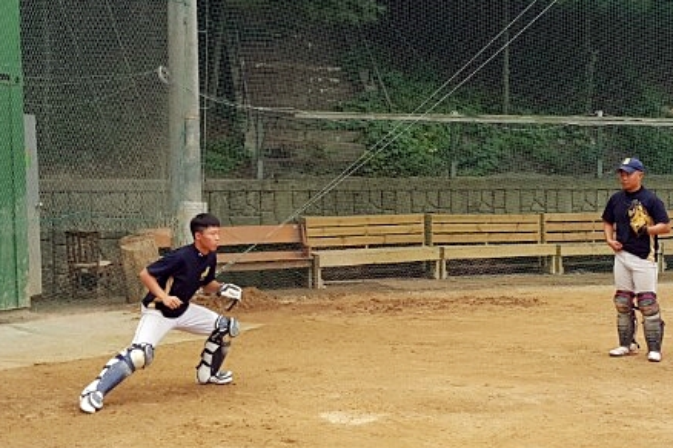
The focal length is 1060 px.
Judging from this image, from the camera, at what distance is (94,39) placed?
1301 cm

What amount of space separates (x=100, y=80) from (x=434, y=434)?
27.1 ft

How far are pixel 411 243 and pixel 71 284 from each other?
571 centimetres

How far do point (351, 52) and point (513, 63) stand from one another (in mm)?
3301

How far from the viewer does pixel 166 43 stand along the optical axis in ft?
44.5

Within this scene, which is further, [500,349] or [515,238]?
[515,238]

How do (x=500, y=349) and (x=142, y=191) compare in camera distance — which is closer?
(x=500, y=349)

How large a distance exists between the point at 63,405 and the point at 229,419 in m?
1.34

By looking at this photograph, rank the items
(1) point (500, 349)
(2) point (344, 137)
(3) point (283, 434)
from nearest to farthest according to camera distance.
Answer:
(3) point (283, 434)
(1) point (500, 349)
(2) point (344, 137)

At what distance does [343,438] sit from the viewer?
6460mm

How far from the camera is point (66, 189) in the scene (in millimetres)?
13518

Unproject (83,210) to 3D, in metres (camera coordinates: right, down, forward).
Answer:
(-3.25, -0.17, 13.68)

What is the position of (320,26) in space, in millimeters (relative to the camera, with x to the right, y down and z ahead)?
(-294, -3611, 19304)

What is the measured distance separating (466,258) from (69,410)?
10.5 m

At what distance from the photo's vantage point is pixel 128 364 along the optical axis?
24.2 feet

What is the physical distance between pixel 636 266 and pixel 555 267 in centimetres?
843

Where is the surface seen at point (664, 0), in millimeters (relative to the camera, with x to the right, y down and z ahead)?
(6552, -4465, 20954)

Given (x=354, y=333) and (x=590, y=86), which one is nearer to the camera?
(x=354, y=333)

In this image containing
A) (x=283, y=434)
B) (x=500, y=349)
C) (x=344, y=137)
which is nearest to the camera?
(x=283, y=434)

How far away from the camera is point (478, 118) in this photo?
16.5 m

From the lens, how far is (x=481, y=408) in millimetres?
7264

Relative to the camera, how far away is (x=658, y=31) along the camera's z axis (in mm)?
21538

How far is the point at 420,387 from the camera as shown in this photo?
26.5 feet
